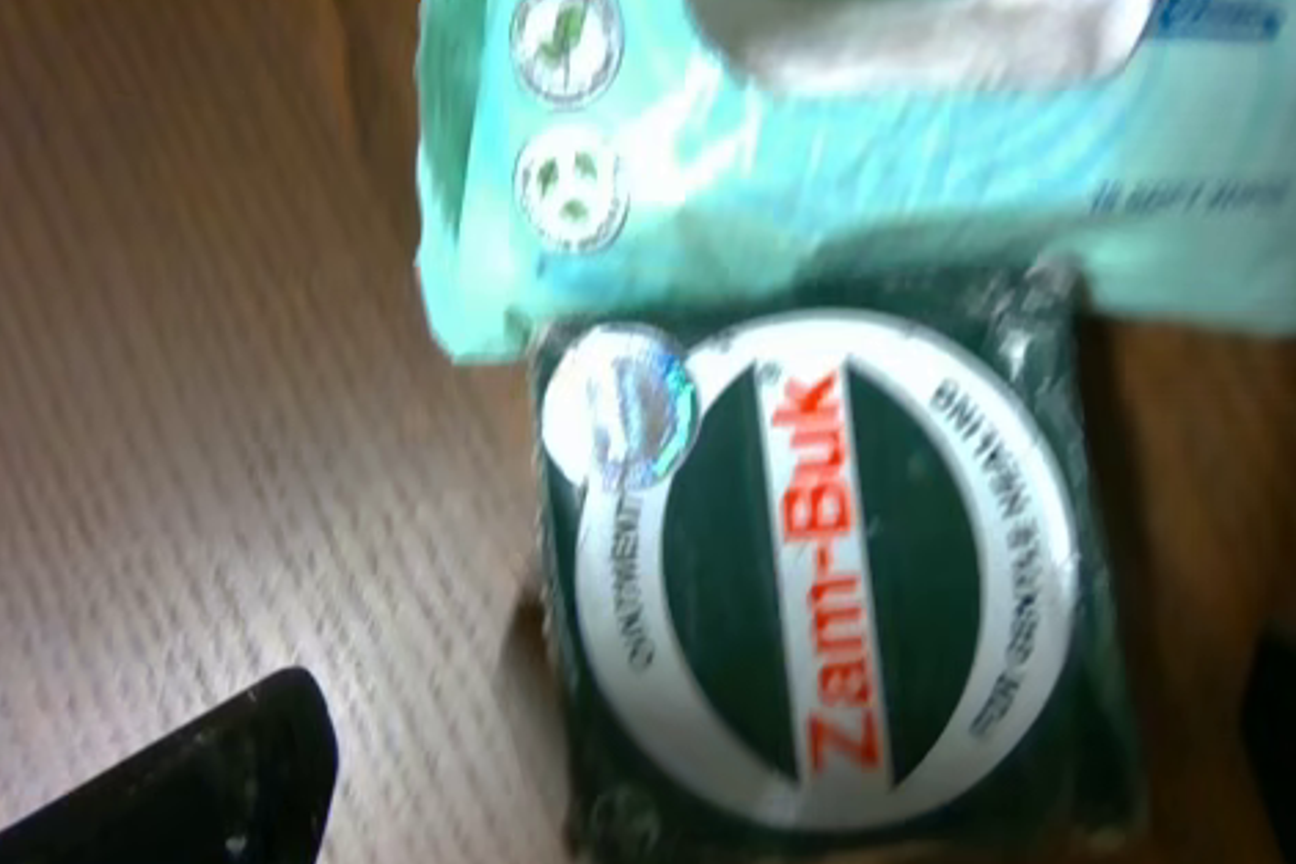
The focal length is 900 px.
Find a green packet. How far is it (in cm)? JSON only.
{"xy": [832, 606], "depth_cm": 9.9}
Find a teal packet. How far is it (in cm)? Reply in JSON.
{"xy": [678, 158], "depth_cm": 9.3}
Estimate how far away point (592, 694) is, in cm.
9.8
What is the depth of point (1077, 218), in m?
0.095
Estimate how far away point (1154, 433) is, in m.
0.121
